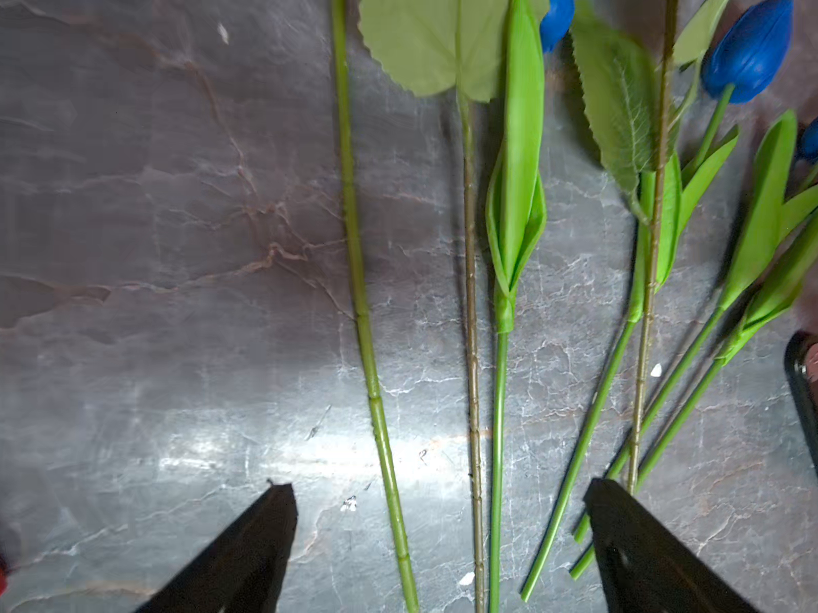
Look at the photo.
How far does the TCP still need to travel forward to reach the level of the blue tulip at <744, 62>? Something like 15.0 cm.
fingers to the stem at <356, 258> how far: The gap is 9.1 cm.
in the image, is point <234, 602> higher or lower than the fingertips Point <234, 602> is lower in the image.
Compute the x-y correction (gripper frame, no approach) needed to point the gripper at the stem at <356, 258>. Go 3.6 cm left and 3.9 cm up.
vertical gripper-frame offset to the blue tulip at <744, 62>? You need 11.2 cm up.
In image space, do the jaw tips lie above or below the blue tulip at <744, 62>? In the image, the jaw tips are below the blue tulip at <744, 62>.
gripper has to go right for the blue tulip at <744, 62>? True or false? True.
